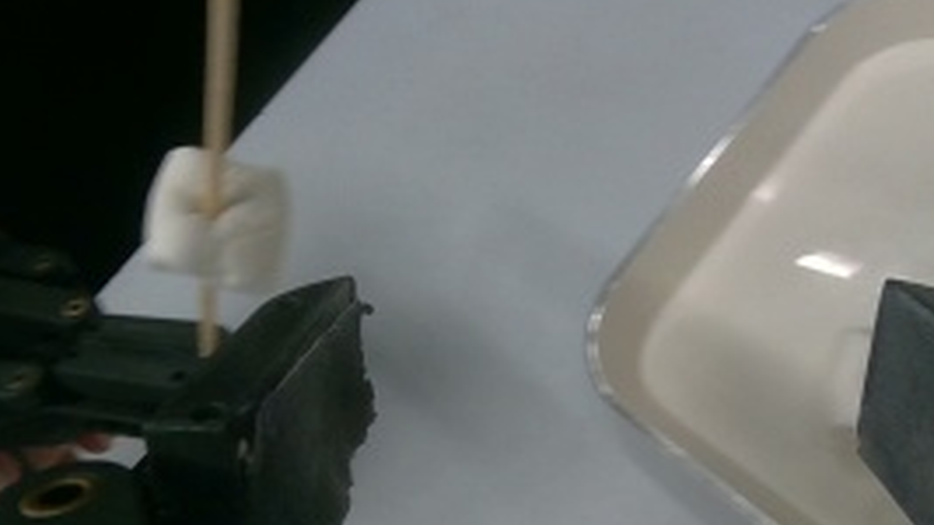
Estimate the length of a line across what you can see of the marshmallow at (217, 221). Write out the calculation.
True span ≈ 2.1 cm
Edges: (201, 279), (235, 162)
Span in pixels = √((235 − 201)² + (279 − 162)²) = 122 px
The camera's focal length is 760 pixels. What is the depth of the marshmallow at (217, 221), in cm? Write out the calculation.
Depth = focal length × true span / span in pixels = 760 × 2.1 / 122 = 13.1 cm
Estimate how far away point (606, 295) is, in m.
0.214
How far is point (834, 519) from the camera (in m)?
0.169
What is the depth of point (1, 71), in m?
0.714
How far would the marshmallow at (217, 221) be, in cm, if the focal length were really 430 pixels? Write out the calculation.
Depth = focal length × true span / span in pixels = 430 × 2.1 / 122 = 7.4 cm
